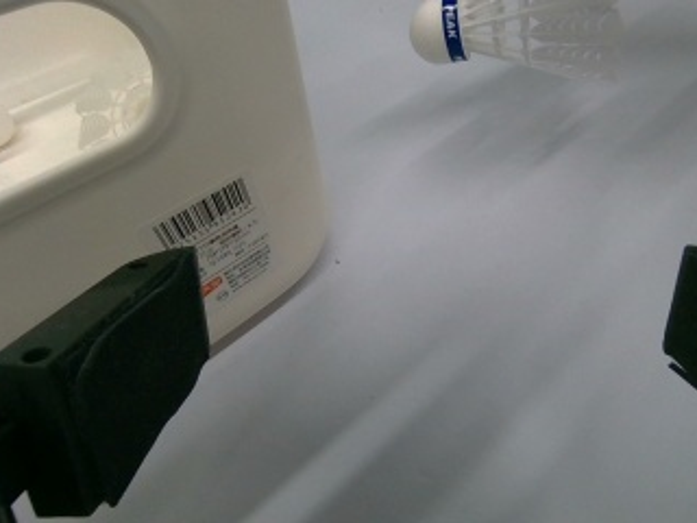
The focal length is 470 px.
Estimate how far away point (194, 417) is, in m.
0.144
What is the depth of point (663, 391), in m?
0.141
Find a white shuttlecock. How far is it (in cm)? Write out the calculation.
Pixel: (552, 35)
Endpoints: (412, 39), (615, 39)
Apparent span = 615 − 412 = 203 px
Real span ≈ 7.6 cm
Depth = focal length × real span ÷ apparent span = 470 × 7.6 ÷ 203 = 17.6 cm
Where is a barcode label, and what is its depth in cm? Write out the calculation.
Pixel: (227, 201)
Endpoints: (161, 240), (247, 193)
Apparent span = √((247 − 161)² + (240 − 193)²) = 98 px
Real span ≈ 2.4 cm
Depth = focal length × real span ÷ apparent span = 470 × 2.4 ÷ 98 = 11.5 cm
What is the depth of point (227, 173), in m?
0.115
